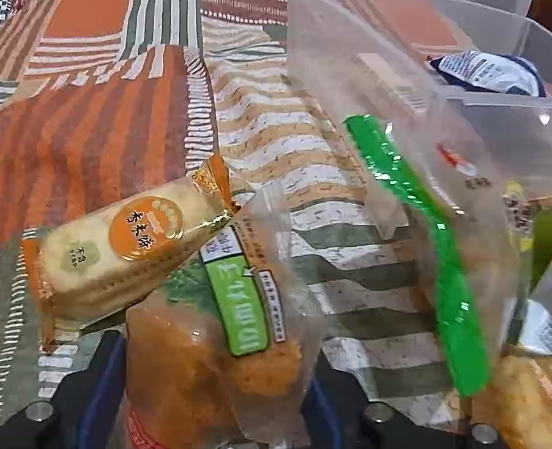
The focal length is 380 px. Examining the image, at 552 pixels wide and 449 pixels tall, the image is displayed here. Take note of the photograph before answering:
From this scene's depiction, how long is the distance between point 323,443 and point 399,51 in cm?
13.4

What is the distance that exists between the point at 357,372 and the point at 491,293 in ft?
0.17

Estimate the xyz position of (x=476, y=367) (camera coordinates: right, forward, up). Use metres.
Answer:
(0.051, 0.078, -0.033)

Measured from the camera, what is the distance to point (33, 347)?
0.12 meters

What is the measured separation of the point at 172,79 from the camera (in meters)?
0.28

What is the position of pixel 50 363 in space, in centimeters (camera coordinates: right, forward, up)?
(-8.8, 12.2, -5.5)

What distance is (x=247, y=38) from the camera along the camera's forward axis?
0.41m

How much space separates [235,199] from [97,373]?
0.324 feet

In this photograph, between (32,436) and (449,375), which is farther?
(449,375)

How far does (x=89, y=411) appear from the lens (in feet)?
0.23

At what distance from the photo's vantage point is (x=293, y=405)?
0.316 feet

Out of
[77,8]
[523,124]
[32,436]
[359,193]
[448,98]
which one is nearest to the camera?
[32,436]

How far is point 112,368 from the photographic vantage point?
0.293ft

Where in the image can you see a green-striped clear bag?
(431, 246)

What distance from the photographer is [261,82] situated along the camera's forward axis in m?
0.25

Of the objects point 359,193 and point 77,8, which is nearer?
point 359,193

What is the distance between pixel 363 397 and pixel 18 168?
0.745ft

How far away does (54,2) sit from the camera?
42.8 cm

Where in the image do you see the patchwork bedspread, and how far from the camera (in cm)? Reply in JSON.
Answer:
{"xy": [63, 154], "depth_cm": 18.7}

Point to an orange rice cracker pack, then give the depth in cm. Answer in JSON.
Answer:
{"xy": [125, 252], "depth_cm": 13.5}
